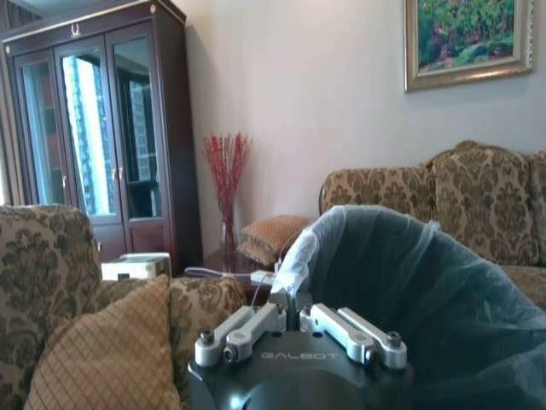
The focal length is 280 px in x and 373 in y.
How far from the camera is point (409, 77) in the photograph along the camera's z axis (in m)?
2.07

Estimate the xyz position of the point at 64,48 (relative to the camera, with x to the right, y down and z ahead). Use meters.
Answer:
(-1.776, -0.990, 2.315)

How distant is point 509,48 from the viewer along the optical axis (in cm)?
191.5

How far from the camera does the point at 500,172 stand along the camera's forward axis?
1.73 metres

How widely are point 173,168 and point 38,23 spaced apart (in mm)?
1494

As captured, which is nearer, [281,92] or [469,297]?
[469,297]

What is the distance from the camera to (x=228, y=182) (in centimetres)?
230.5

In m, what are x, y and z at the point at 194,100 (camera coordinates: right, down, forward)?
(-0.738, -0.721, 2.524)

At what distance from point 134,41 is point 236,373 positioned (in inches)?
99.08

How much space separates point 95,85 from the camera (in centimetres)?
231.9

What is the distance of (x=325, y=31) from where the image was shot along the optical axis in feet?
7.25

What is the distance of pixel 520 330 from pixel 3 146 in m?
3.48

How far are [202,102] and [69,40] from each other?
111.9 centimetres

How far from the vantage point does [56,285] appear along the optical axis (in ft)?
3.31

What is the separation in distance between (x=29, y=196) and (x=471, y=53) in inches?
148.95

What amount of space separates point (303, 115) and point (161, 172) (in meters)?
1.19

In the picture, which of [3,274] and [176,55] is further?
[176,55]

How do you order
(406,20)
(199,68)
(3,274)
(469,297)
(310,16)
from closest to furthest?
(469,297)
(3,274)
(406,20)
(310,16)
(199,68)

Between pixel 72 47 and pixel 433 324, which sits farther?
pixel 72 47

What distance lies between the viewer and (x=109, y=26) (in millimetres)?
2178

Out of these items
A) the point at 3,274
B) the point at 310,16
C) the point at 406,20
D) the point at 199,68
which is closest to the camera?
the point at 3,274

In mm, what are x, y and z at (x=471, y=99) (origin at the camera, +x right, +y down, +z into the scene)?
(1427, -580, 2002)

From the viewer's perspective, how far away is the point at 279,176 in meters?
2.37
